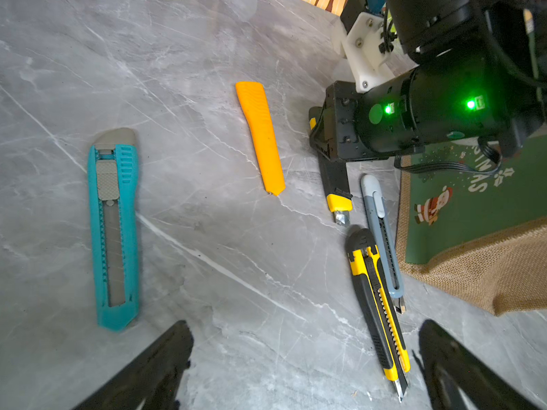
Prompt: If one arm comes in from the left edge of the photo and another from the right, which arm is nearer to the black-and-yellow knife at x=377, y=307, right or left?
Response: right

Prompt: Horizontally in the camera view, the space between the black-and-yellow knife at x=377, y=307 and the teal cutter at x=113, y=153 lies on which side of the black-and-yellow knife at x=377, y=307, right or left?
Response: left

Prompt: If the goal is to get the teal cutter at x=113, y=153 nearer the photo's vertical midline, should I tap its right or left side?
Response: left

